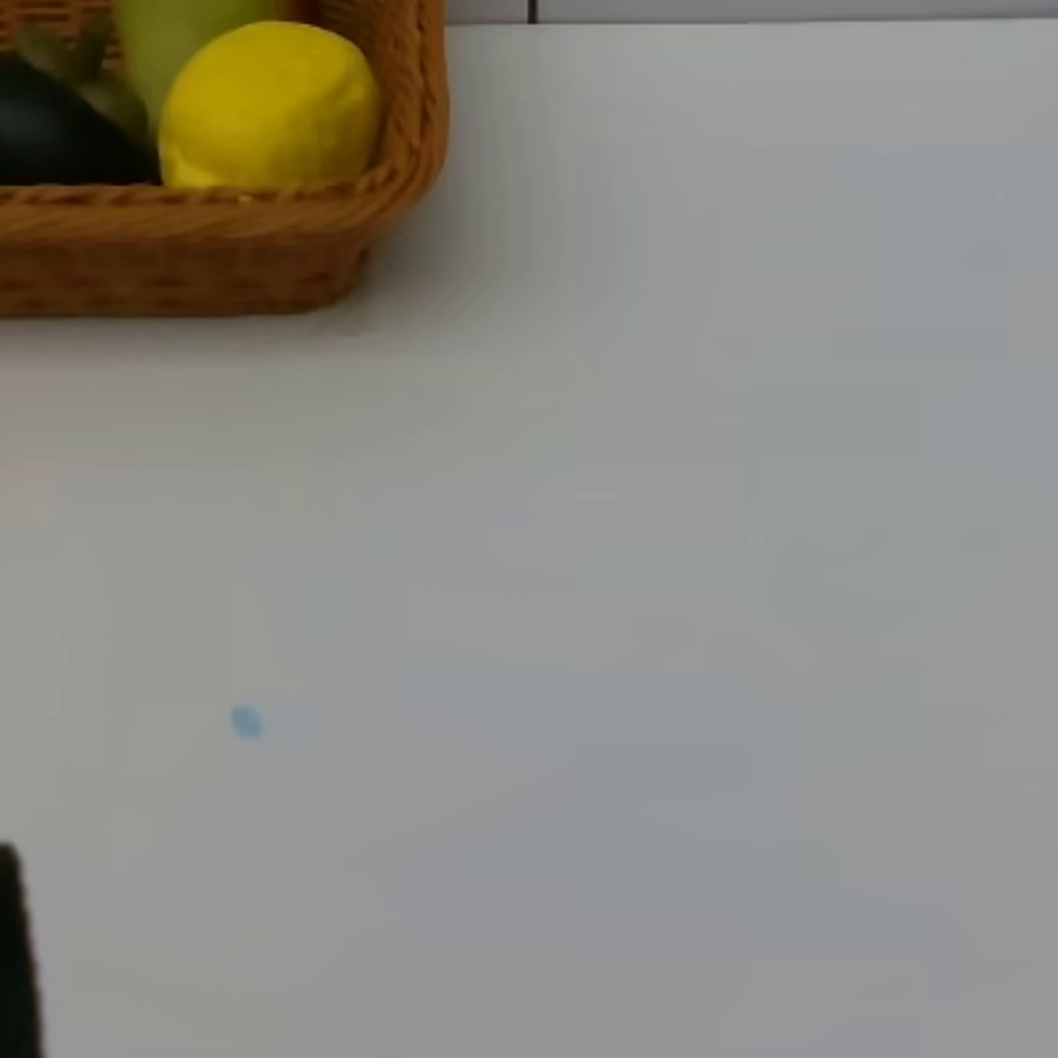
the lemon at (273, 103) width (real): 67 mm
